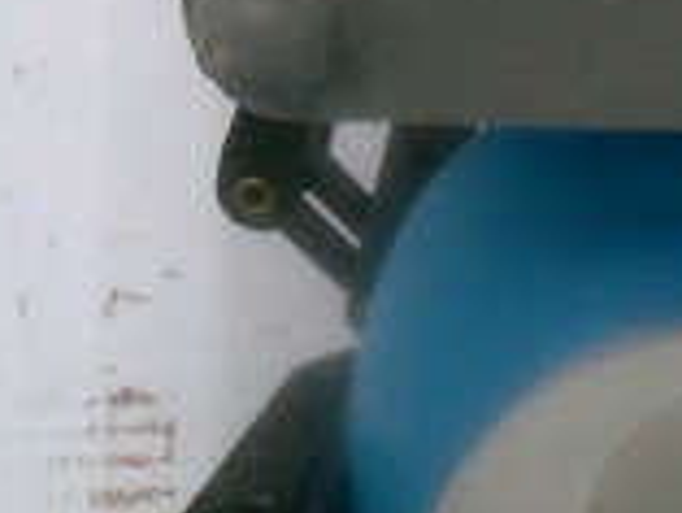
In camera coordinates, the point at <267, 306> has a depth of 13 in.
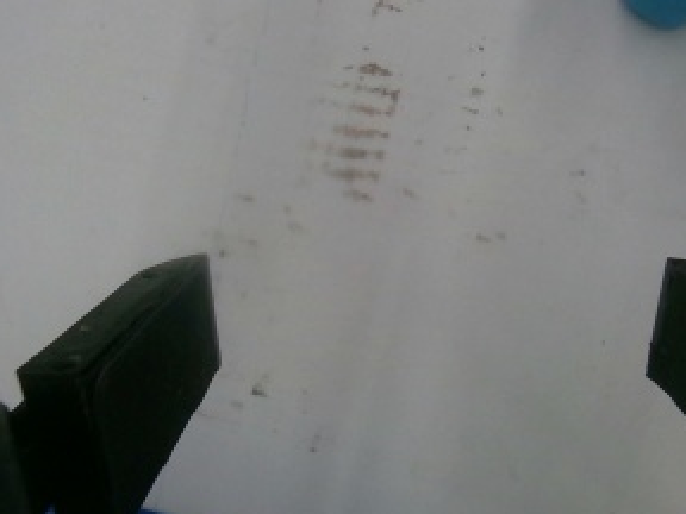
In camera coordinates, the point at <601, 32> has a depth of 10 in.
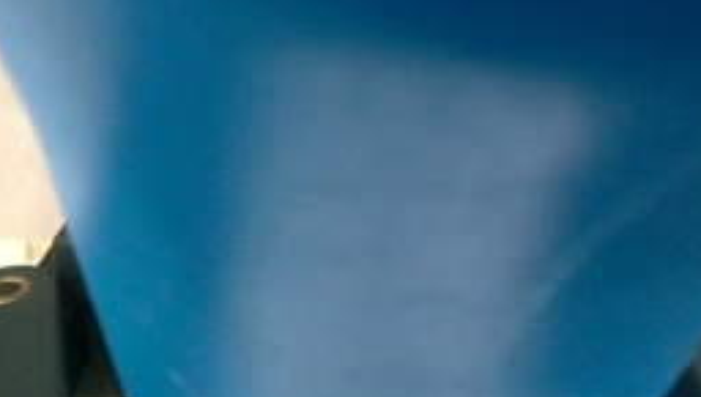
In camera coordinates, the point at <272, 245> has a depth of 2 in.
